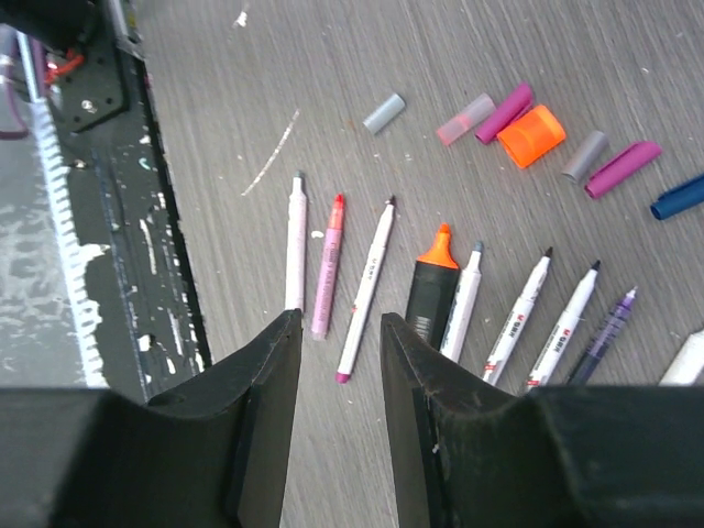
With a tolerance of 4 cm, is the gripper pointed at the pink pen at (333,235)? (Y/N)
N
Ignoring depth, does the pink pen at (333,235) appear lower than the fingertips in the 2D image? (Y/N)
N
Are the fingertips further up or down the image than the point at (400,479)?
up
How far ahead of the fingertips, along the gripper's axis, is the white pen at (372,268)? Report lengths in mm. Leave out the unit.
108
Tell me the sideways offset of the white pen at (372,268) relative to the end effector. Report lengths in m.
right 0.020
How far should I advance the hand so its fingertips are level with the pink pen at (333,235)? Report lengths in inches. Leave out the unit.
5.2
